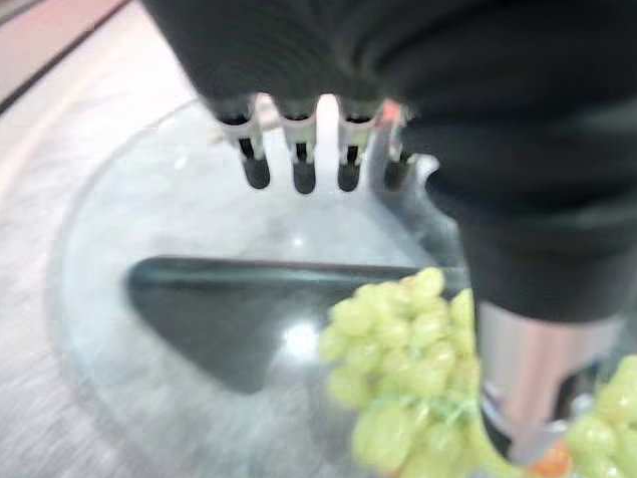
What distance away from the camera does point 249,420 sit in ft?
0.704

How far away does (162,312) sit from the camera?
0.271m

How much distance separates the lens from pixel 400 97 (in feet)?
0.207

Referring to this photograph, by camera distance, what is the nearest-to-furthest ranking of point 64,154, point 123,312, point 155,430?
1. point 155,430
2. point 123,312
3. point 64,154

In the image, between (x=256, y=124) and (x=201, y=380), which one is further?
(x=201, y=380)

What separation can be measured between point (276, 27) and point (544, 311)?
7.3cm

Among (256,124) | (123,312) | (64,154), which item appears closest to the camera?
(256,124)

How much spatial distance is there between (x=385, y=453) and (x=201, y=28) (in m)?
0.195

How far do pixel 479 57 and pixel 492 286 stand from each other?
38 millimetres

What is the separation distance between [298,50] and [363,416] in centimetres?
19.6

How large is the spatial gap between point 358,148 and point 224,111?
0.065m

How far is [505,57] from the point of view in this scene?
0.144 ft

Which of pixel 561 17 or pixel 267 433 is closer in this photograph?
pixel 561 17

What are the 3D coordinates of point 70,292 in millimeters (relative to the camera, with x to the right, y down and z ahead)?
(-216, 47, 277)

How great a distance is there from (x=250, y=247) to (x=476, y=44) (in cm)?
29.0

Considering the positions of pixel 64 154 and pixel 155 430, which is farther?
pixel 64 154

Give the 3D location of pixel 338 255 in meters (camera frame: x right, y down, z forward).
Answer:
(0.020, 0.017, 0.313)

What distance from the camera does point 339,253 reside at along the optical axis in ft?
1.034

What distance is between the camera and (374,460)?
16.4 cm

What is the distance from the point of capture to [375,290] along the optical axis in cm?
22.0

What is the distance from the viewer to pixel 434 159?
0.200ft

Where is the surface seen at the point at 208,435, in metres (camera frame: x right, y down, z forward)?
(-0.075, 0.134, 0.208)

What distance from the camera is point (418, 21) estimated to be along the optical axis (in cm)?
4.8
